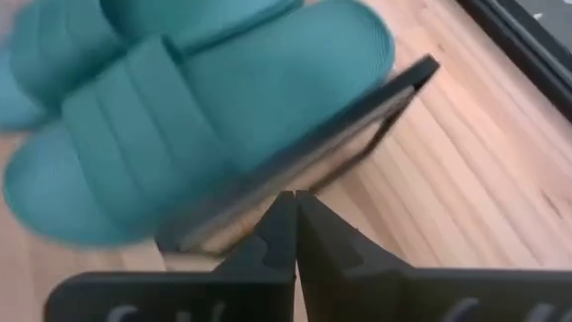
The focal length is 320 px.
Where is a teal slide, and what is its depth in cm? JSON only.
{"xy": [180, 119], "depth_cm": 16.3}
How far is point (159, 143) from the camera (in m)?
0.164
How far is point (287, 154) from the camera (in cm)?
18.7
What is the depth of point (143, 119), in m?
0.168
